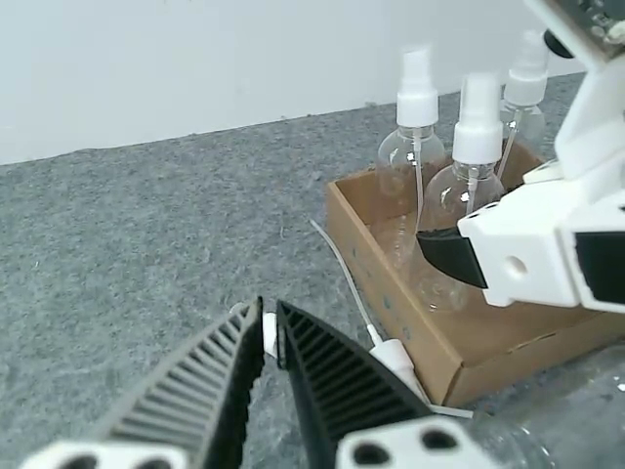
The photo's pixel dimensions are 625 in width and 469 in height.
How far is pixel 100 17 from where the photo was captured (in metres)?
0.35

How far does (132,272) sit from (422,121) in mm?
187

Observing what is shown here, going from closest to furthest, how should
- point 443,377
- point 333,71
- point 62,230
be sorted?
point 443,377, point 62,230, point 333,71

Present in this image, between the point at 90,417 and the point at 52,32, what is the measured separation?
11.83 inches

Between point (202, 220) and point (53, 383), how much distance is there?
129 mm

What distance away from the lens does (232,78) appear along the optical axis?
0.40 m

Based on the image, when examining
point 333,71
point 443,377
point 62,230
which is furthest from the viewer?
point 333,71

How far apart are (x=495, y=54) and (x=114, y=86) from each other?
1.186ft

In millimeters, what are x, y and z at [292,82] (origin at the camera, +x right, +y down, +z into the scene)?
(-11, -139, 414)

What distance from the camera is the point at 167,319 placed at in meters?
0.24

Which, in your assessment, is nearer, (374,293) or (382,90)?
(374,293)

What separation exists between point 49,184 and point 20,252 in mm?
69

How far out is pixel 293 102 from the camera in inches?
16.84

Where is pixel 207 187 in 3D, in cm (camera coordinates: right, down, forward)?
(-7.1, -3.3, 32.7)

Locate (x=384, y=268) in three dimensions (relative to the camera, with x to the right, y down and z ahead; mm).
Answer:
(41, 19, 227)

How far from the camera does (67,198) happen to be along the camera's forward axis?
0.32m

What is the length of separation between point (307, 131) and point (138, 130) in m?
0.16

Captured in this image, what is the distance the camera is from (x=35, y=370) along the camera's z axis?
0.718 ft

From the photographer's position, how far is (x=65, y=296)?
252mm

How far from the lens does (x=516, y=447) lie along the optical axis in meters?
0.21

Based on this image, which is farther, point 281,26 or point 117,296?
point 281,26

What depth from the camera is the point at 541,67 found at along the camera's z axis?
27.3cm

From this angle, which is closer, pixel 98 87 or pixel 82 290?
pixel 82 290
